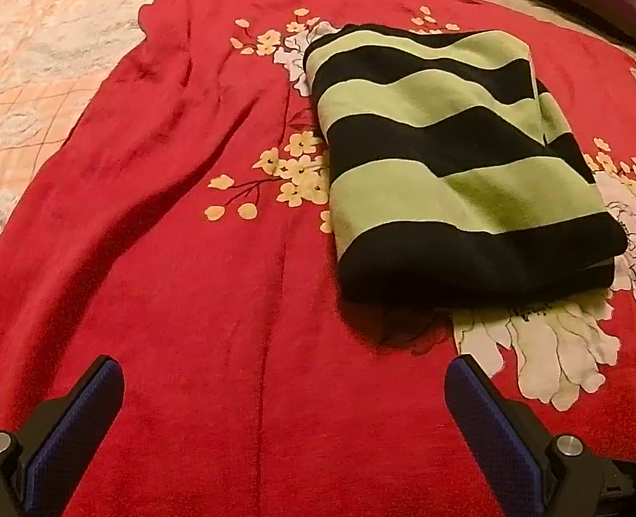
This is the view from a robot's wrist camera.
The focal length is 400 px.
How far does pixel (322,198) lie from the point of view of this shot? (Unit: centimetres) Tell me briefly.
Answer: From where the picture was taken, pixel (322,198) is about 26.0 centimetres away.
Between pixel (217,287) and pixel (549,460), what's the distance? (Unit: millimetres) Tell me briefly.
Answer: The distance separating pixel (217,287) and pixel (549,460) is roughly 180 millimetres.
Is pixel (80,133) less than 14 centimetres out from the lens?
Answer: No
